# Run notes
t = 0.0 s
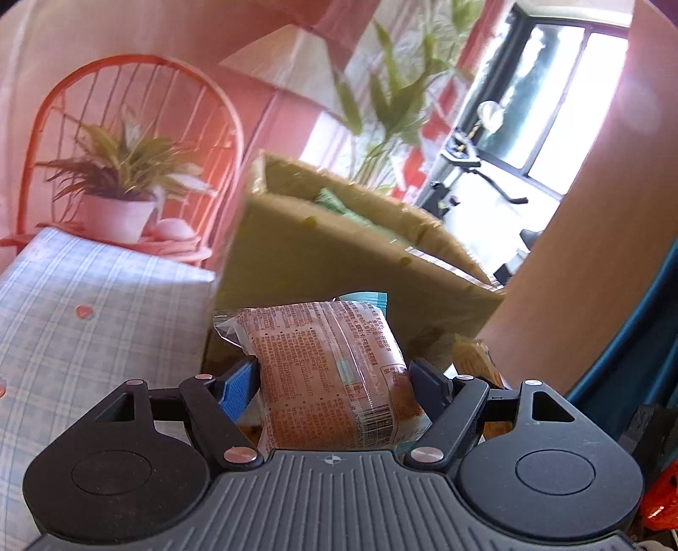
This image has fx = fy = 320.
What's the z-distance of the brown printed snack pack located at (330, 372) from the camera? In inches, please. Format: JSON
{"estimate_in": 5.2}
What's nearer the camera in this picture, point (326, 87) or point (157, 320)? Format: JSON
{"estimate": "point (157, 320)"}
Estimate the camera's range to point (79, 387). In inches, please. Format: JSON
{"estimate_in": 9.1}
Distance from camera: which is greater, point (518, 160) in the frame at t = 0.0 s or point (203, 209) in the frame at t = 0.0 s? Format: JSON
{"estimate": "point (518, 160) in the frame at t = 0.0 s"}
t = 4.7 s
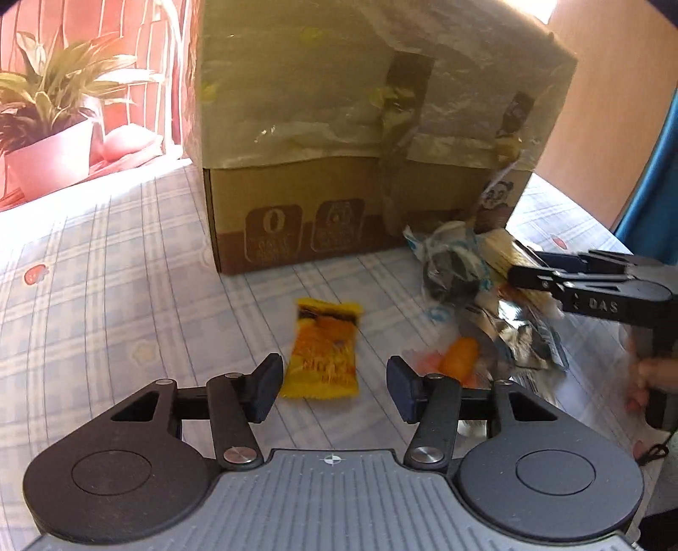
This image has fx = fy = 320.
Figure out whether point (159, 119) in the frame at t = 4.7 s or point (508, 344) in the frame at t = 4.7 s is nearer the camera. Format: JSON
{"estimate": "point (508, 344) in the frame at t = 4.7 s"}
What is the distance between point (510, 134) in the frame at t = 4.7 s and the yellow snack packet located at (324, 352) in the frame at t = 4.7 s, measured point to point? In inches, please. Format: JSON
{"estimate_in": 8.5}
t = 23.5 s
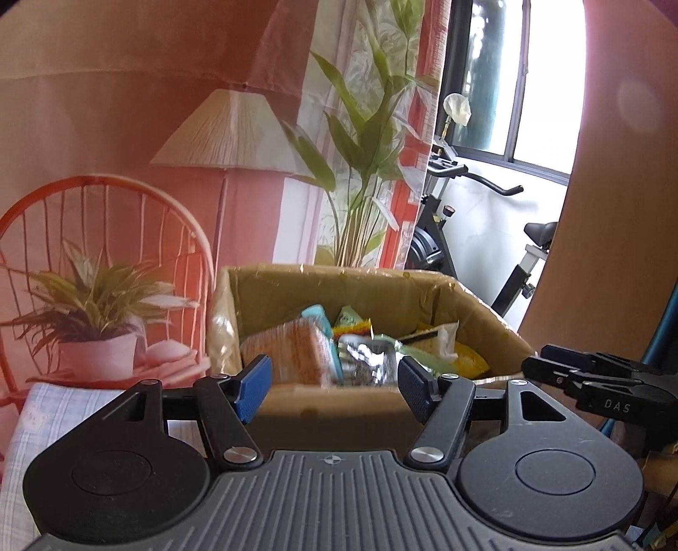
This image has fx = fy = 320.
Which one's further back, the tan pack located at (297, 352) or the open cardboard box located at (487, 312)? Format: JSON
{"estimate": "open cardboard box"}
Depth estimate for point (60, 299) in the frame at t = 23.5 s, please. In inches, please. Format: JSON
{"estimate_in": 13.2}
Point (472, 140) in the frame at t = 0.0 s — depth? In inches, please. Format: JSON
{"estimate_in": 68.9}
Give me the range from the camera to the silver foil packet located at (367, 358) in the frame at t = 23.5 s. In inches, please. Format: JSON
{"estimate_in": 10.4}
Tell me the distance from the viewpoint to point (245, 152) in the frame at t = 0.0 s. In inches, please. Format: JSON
{"estimate_in": 21.0}
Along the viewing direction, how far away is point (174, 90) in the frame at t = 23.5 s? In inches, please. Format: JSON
{"estimate_in": 13.0}
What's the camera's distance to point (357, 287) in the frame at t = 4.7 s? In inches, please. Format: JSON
{"estimate_in": 8.8}
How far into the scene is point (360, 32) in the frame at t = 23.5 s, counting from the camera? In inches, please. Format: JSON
{"estimate_in": 17.6}
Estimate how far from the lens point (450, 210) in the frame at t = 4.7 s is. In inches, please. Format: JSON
{"estimate_in": 9.5}
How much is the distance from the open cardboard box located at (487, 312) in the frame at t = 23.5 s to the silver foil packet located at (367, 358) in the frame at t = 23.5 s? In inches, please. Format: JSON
{"estimate_in": 7.0}
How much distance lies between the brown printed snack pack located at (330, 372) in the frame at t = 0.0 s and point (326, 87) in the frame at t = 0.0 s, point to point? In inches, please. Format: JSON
{"estimate_in": 22.3}
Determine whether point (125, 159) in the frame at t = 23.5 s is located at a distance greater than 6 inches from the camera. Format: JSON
{"estimate": true}
